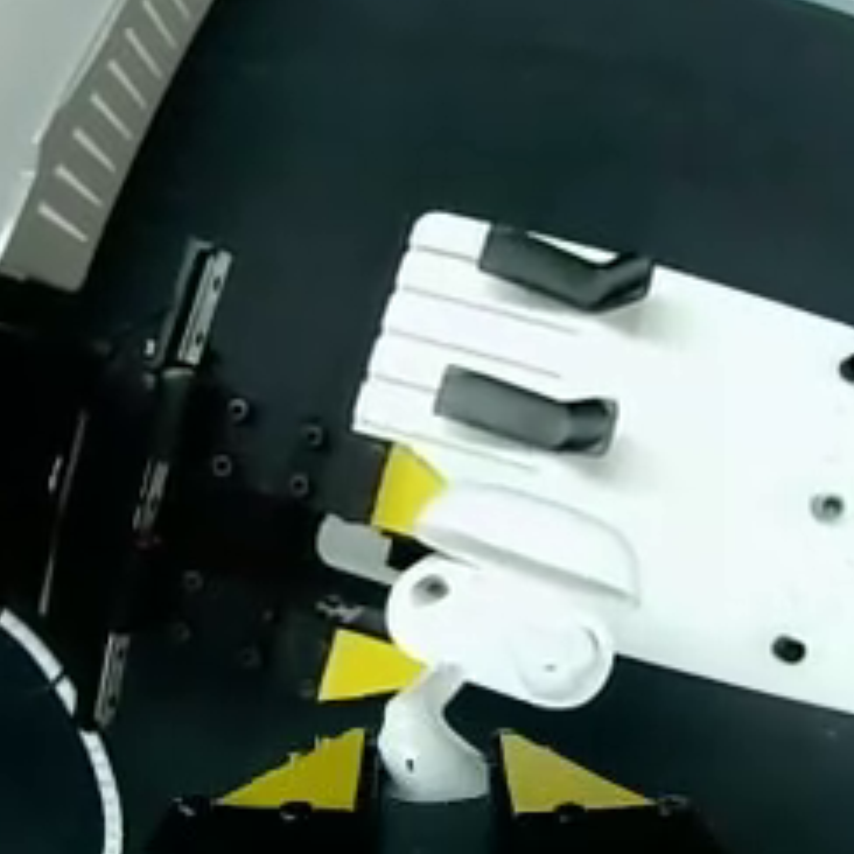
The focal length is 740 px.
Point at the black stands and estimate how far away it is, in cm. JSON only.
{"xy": [526, 411], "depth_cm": 27.5}
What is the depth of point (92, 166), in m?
0.321
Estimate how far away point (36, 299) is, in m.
0.355
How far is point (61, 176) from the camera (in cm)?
29.9
